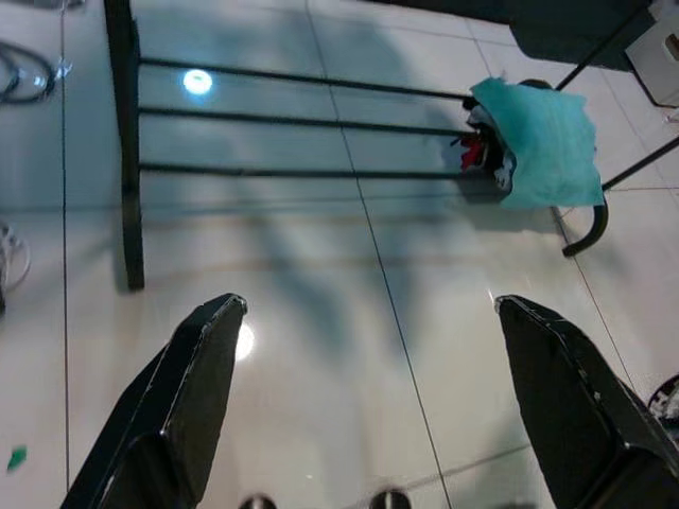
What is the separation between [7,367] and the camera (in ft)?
1.891

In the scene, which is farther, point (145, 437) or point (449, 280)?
point (449, 280)

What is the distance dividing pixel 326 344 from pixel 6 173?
568 millimetres

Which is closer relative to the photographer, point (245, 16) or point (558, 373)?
point (558, 373)

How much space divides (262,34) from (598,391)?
0.998m

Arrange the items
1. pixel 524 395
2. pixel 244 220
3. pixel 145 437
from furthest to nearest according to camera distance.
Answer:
pixel 244 220 > pixel 524 395 > pixel 145 437

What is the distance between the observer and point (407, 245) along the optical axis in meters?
0.880

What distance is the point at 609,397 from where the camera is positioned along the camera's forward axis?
0.073m

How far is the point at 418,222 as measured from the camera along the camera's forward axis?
0.909 m

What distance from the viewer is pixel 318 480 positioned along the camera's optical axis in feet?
2.206

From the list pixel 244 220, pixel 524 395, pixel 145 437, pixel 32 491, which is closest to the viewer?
pixel 145 437

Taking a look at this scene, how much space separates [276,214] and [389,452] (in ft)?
1.538

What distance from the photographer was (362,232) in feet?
2.802

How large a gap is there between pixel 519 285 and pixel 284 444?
605 mm

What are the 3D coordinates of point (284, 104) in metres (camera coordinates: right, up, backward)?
(-0.120, 0.306, -0.882)

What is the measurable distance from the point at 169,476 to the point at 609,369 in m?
0.081

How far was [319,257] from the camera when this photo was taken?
2.646 feet

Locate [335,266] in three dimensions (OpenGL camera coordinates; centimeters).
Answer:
(-1.4, -2.7, -81.1)

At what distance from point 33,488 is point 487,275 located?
0.847m

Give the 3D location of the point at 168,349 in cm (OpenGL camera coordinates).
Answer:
(-3.4, -1.9, -8.2)

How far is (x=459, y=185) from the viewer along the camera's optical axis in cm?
99.4

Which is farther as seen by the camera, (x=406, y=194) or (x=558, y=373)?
(x=406, y=194)

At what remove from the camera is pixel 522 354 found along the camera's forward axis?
0.099 m
